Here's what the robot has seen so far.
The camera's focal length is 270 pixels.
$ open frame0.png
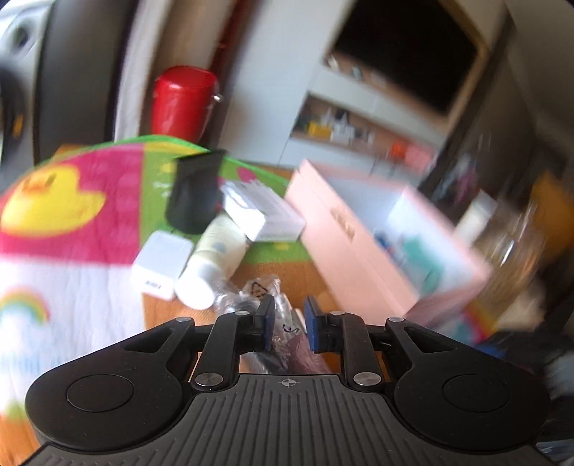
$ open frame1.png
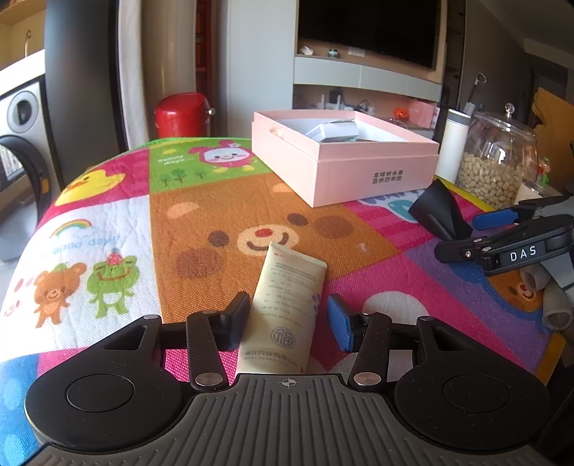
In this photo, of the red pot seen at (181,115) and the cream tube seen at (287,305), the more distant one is the red pot.
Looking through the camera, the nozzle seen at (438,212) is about 8.9 inches away.
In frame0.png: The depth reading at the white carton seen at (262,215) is 8.9 inches.
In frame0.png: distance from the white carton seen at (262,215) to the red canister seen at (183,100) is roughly 34.2 inches
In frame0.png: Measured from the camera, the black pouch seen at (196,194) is 8.5 inches away.
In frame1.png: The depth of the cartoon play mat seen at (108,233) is 8.6 inches.
